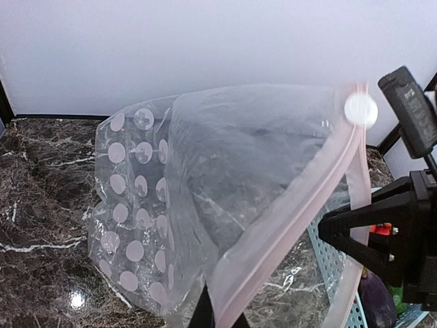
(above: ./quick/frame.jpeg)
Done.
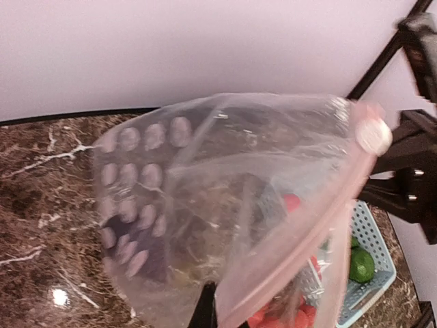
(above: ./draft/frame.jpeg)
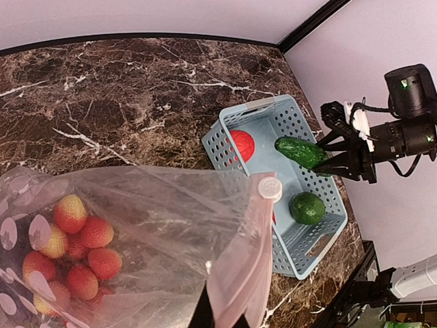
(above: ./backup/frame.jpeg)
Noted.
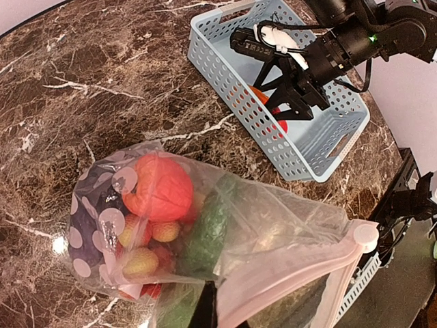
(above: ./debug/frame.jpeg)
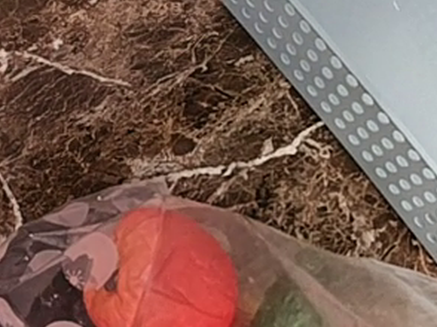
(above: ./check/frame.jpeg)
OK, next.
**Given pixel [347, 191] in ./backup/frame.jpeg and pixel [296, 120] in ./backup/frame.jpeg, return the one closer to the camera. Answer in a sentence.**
Pixel [296, 120] in ./backup/frame.jpeg is in front.

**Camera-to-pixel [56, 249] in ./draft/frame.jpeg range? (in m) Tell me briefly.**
0.303 m, roughly.

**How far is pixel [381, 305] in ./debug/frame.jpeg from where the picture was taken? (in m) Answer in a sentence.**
That's 0.402 m.

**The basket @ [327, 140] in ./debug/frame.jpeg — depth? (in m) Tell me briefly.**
Around 0.376 m.

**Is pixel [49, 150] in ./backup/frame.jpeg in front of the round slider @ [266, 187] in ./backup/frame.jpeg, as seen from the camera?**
no

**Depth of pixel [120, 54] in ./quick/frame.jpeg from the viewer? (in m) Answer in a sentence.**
I'd estimate 0.409 m.

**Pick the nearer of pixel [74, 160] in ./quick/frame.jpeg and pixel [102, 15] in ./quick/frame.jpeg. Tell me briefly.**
pixel [102, 15] in ./quick/frame.jpeg

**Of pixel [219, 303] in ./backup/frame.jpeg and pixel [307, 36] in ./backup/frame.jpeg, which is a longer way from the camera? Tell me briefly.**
Farther: pixel [307, 36] in ./backup/frame.jpeg

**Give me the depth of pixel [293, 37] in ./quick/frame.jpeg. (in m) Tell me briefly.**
Estimated at 0.412 m.

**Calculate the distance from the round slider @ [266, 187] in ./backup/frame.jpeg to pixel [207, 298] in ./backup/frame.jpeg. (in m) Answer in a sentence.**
I'd say 0.093 m.

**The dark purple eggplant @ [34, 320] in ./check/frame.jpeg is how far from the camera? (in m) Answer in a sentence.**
The dark purple eggplant @ [34, 320] in ./check/frame.jpeg sits about 0.217 m away.

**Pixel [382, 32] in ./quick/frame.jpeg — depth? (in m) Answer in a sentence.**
It's 0.384 m away.

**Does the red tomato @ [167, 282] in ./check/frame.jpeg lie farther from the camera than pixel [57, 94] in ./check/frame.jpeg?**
no

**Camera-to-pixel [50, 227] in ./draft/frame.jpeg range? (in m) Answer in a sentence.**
Its depth is about 0.318 m.

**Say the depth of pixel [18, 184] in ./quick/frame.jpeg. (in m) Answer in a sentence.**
The depth is 0.345 m.

